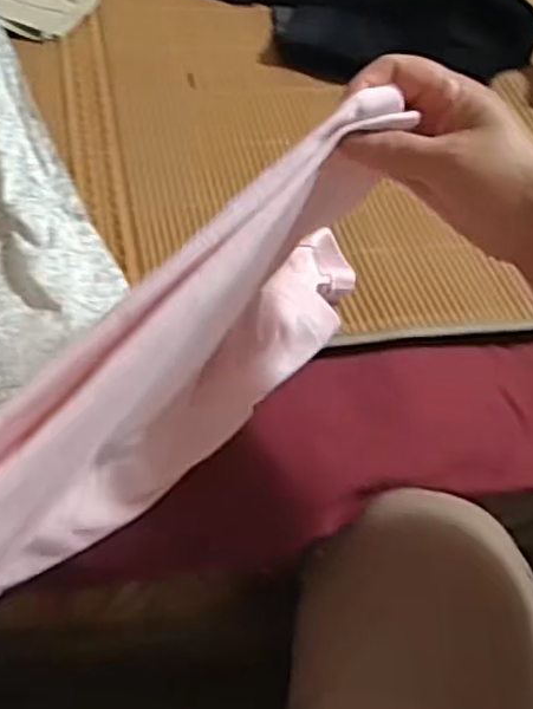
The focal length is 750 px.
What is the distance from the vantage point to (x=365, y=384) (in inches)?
22.26

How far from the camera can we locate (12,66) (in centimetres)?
63.2

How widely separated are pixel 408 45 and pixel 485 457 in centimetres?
40.0

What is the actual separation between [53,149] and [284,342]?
10.57 inches

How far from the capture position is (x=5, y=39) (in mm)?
642

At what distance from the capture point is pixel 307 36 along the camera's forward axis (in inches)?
29.21

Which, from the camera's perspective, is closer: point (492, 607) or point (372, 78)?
point (372, 78)

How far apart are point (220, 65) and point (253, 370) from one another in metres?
0.368

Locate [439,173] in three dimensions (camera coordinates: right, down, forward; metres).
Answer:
(0.086, -0.094, 0.388)

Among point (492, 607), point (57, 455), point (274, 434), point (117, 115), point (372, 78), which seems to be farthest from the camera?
point (117, 115)

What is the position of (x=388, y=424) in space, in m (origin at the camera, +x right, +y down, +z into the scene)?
(0.081, 0.045, 0.555)

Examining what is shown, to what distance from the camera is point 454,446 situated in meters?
0.565

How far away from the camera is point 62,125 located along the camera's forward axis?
0.632 meters

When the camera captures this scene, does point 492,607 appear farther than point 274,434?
No

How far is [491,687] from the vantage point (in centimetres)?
45.5

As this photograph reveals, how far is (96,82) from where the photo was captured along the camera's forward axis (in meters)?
0.673

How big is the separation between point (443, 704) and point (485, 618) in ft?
0.164

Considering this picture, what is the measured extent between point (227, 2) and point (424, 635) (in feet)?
2.102

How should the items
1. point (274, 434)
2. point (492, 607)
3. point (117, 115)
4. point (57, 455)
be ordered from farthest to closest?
point (117, 115)
point (274, 434)
point (492, 607)
point (57, 455)

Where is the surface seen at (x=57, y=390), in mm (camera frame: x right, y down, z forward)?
(-98, 16, 344)

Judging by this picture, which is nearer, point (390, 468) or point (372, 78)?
point (372, 78)

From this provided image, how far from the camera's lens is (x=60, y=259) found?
54.1 centimetres

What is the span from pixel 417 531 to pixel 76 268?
0.943 ft
